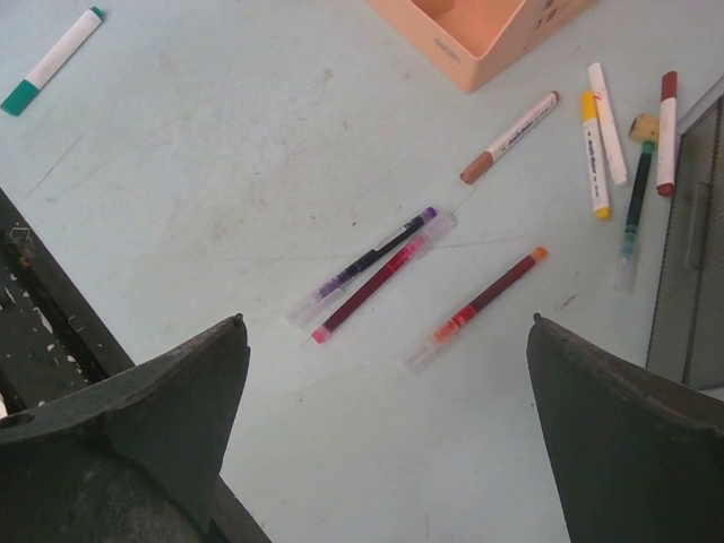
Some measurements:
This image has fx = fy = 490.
If I draw an arrow from the teal cap at 23,95 to the gripper, does it point right or left? Return JSON.
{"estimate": "right"}

Would tapping the teal cap at 23,95 from the left move it closer to the middle of the image? Return JSON.
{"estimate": "yes"}

